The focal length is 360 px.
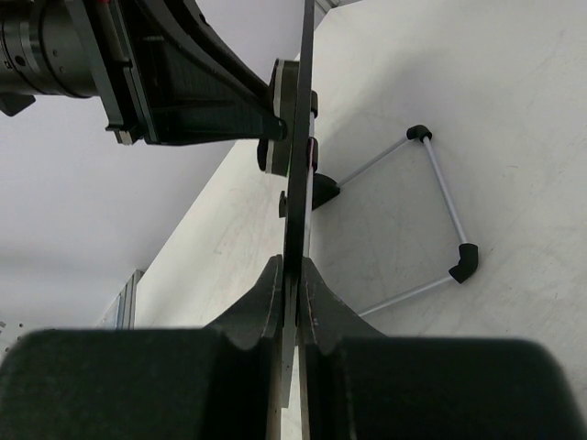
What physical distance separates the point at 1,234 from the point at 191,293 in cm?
46.9

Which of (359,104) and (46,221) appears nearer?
(359,104)

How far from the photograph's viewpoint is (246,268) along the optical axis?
448 millimetres

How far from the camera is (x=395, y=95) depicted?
0.381 m

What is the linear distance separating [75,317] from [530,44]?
3.179 ft

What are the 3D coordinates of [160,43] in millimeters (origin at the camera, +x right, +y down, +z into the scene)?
(-73, -99, 194)

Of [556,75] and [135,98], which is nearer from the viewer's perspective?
[135,98]

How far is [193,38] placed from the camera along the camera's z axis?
20.8 cm

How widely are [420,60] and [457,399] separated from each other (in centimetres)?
41.3

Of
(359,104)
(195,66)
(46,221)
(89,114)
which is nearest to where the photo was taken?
(195,66)

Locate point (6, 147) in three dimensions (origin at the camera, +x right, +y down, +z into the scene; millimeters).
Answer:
(-528, -143, 650)

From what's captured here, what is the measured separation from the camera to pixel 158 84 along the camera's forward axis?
0.677 feet

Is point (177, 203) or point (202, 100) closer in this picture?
point (202, 100)

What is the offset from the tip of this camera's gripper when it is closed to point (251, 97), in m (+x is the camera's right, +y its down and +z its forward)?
(-0.024, -0.095, 0.066)

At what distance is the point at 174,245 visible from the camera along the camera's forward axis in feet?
2.363

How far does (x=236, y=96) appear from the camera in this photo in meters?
0.213

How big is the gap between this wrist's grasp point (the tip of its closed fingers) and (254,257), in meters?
0.301

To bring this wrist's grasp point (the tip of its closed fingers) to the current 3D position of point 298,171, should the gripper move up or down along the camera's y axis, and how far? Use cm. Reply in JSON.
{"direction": "up", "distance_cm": 3.5}

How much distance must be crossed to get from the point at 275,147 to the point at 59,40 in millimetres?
137

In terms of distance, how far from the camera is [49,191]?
0.704m

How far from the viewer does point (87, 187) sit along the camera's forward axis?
72.5 centimetres

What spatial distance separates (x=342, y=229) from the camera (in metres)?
0.338

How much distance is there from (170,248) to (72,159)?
25.5 cm

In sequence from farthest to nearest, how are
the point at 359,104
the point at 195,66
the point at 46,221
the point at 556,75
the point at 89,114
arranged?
1. the point at 46,221
2. the point at 89,114
3. the point at 359,104
4. the point at 556,75
5. the point at 195,66

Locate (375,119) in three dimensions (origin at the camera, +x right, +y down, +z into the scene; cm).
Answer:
(8.8, -11.4, 38.7)

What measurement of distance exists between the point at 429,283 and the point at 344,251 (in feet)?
0.311

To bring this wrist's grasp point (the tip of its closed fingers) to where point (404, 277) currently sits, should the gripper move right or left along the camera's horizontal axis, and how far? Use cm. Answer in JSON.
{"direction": "right", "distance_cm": 8.1}
